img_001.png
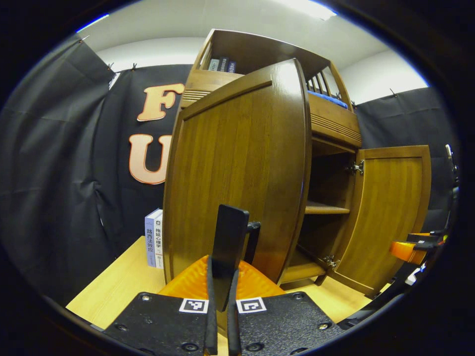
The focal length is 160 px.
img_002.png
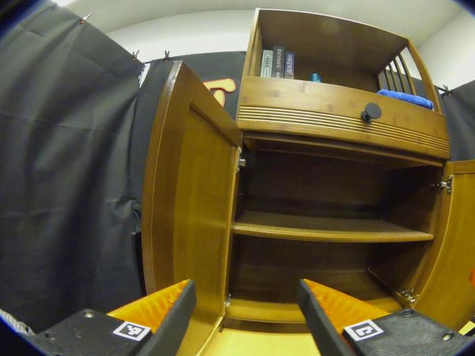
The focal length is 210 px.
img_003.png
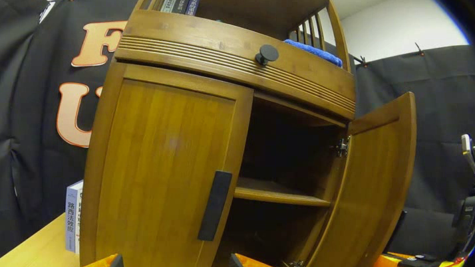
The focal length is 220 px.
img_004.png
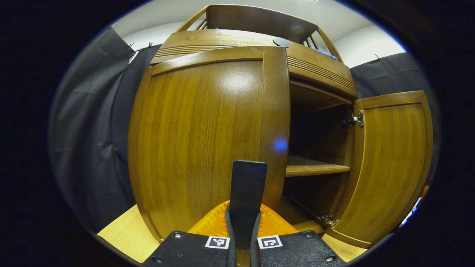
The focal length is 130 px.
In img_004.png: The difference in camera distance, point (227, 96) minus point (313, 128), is -322 millimetres.
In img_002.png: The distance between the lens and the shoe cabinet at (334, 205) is 684 millimetres.
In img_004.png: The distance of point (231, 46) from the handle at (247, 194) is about 299 millimetres.
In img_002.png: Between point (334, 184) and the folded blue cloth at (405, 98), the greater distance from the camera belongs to point (334, 184).
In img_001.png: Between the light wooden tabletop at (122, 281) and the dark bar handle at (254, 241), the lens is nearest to the dark bar handle.
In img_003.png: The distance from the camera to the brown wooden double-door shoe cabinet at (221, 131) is 376 millimetres.
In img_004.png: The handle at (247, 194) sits 107 millimetres from the camera.
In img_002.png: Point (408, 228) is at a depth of 432 millimetres.
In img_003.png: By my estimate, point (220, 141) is 374 millimetres from the camera.
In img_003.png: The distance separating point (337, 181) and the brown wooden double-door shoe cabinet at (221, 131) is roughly 325 millimetres.
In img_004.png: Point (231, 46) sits 224 millimetres from the camera.
